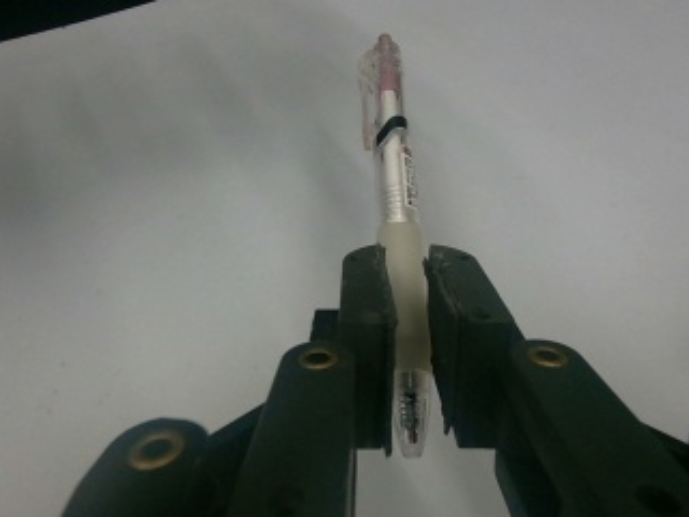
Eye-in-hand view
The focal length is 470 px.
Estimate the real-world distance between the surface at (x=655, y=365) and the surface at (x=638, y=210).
Approx. 6.6 cm
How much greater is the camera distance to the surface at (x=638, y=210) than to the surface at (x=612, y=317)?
Approx. 2.5 cm
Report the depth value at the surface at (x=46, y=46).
Approx. 27.1 cm
